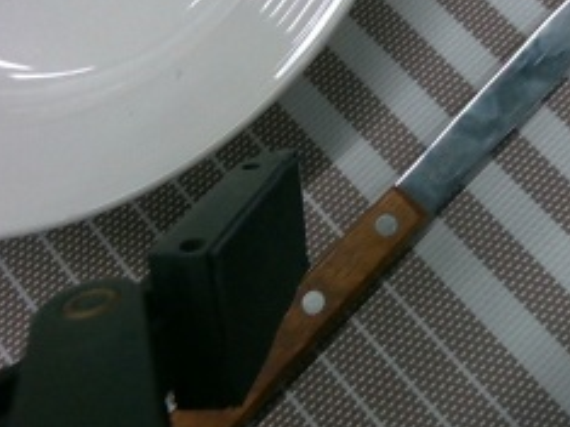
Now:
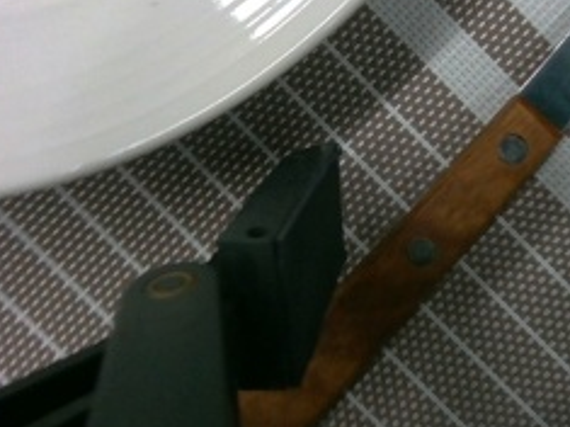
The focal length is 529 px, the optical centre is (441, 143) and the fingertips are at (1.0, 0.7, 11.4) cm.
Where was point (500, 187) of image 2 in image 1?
[375, 253]
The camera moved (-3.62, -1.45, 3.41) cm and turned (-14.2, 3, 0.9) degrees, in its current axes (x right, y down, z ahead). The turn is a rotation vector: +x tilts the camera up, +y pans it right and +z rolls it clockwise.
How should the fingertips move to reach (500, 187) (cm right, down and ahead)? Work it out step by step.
In image 1: (375, 253)
Lens distortion: small
Without the rotation = (375, 253) rotated by (14.2, -3, -0.9) degrees = (349, 122)
Disparity in x = 349 - 500 = -151 px
Pixels from centre = 349 - 441 = -92 px
Depth = (focal length * move right - pixels from centre * move ahead) / disparity = (529 * (-3.62) - (-92) * 3.41) / (-151) = (-1914.98 - (-313.72)) / (-151) = -1601.26 / (-151) = 10.6 cm
Right of the camera = (x - centre x) * depth / focal length = (500 - 441) * 10.6 / 529 = 1.2 cm
Down from the camera = (y - centre y) * depth / focal length = (187 - 143) * 10.6 / 529 = 0.9 cm
From the fingertips = (right, down, depth) - fingertips = (1.2, 0.9, 10.6) - (1.0, 0.7, 11.4) = (0.2, 0.2, -0.8) cm
Would the fingertips close on that exact spot? yes
